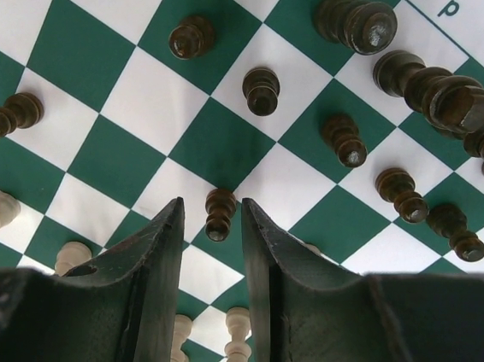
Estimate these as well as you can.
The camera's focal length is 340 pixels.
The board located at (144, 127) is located 0.05 m from the end effector's fingertips.
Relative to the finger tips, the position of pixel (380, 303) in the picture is lower.
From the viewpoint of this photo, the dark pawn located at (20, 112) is 0.14 m away.
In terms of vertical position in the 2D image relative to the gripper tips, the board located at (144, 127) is further up.
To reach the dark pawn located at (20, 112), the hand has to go left.
